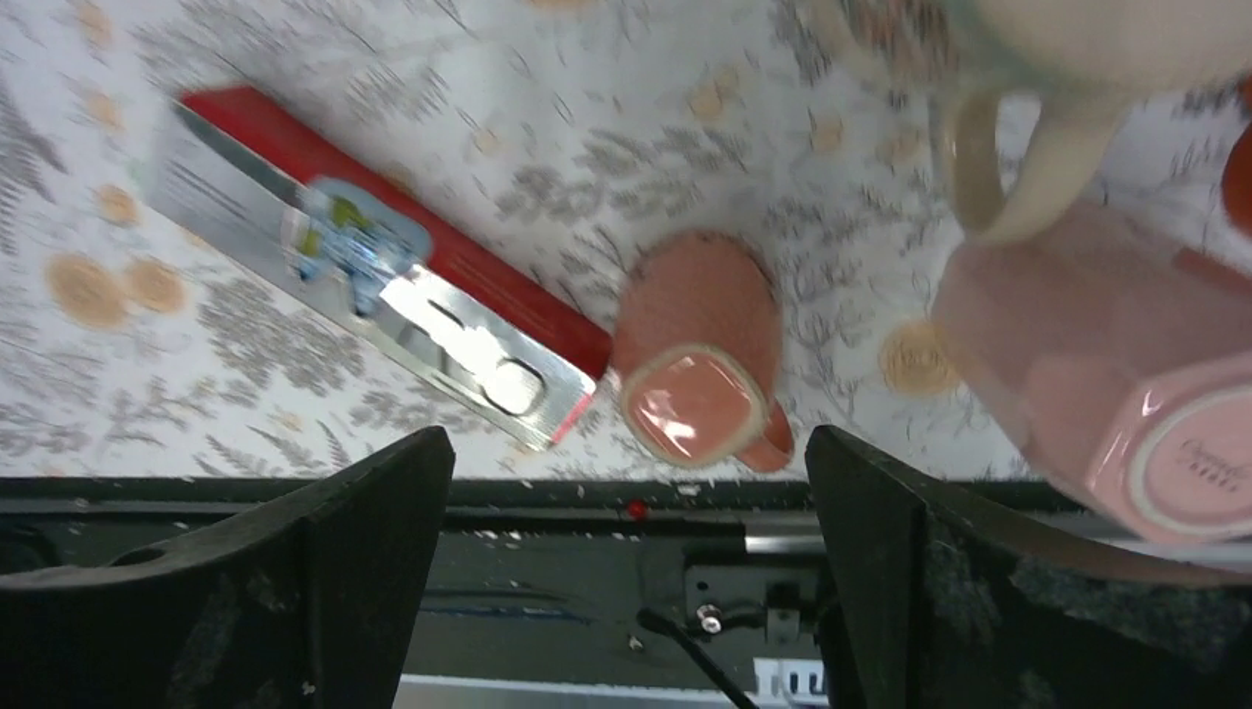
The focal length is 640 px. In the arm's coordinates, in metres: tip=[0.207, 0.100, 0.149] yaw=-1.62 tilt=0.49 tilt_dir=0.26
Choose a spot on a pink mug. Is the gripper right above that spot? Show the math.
Pink mug: at (697, 340)
Where the gripper would land: (653, 367)
Error right in the picture ~ 0.013 m
Error up in the picture ~ 0.008 m
Picture right, in the arm's axes = (cos(yaw), sin(yaw)) = (cos(-1.62), sin(-1.62)) = (-0.049, -0.999)
Picture up, in the arm's axes = (-sin(yaw), cos(yaw)) = (0.999, -0.049)
Move = error right * picture right + error up * picture up = 0.013 * (-0.049, -0.999) + 0.008 * (0.999, -0.049) = (0.007, -0.013) m
Goal = tip + move = (0.207, 0.100) + (0.007, -0.013) = (0.214, 0.087) m
Length of the move = sqrt(0.007**2 + (-0.013)**2) = 0.015 m
Lined up (within 0.02 m)? 0.015 < 0.02, so yes
